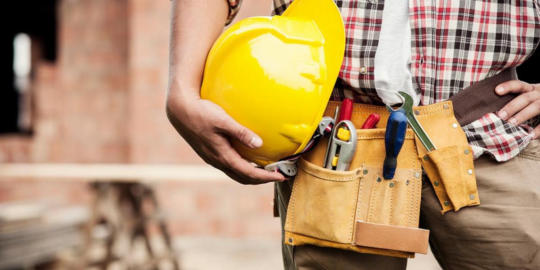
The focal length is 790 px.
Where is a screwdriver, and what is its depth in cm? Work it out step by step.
Location: (393, 142)
Endpoints: (387, 179), (399, 110)
Size in pixels = sqrt((399 - 387)^2 + (179 - 110)^2) = 70 px
Actual size: about 10.5 cm
Distance = focal length * actual size / size in pixels = 790 * 10.5 / 70 = 118.5 cm
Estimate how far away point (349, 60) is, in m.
1.231
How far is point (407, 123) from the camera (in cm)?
118.1
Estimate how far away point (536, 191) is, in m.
1.188
